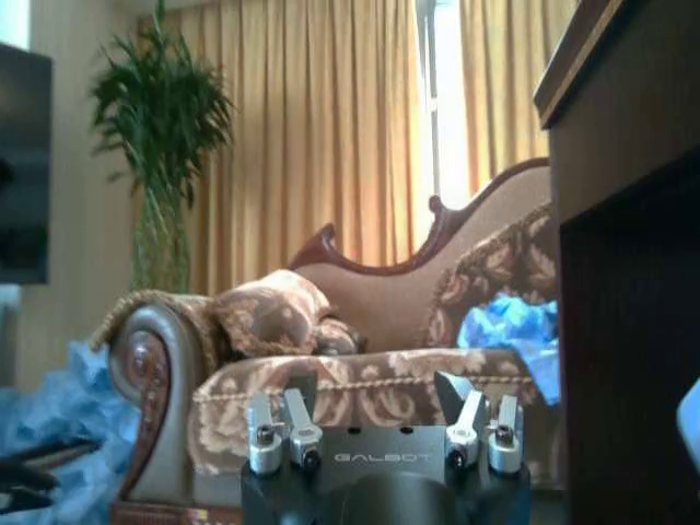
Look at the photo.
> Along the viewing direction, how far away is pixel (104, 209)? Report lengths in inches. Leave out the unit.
97.8
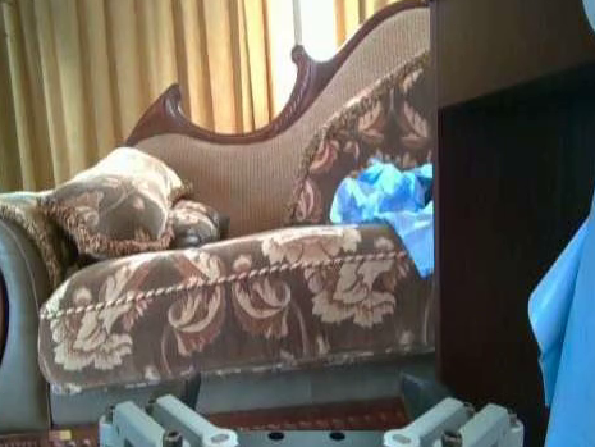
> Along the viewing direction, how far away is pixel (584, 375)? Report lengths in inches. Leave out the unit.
10.9
